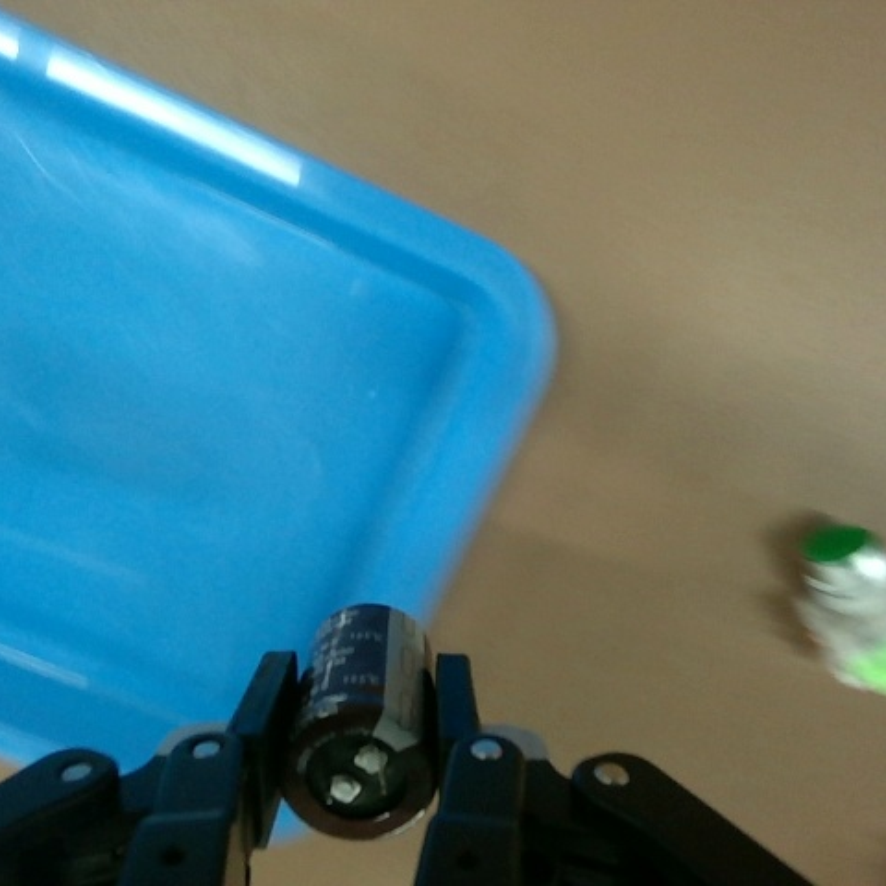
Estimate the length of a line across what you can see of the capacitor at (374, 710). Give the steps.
Physical span ~ 4.7 cm
Edge pixels: (345, 837), (397, 612)
Span in pixels = sqrt((397 - 345)**2 + (837 - 612)**2) = 231 px
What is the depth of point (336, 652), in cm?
15.0
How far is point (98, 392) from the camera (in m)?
0.275
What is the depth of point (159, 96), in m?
0.230
